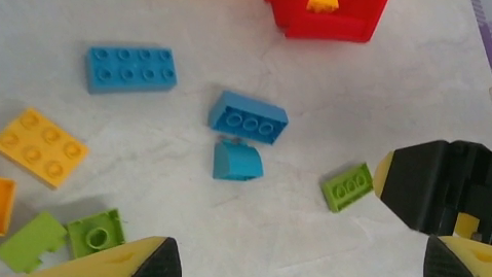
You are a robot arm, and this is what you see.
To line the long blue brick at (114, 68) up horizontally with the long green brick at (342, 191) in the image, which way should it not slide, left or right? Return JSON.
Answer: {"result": "left"}
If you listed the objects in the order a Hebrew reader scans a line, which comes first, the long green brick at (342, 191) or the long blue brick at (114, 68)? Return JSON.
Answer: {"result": "the long green brick"}
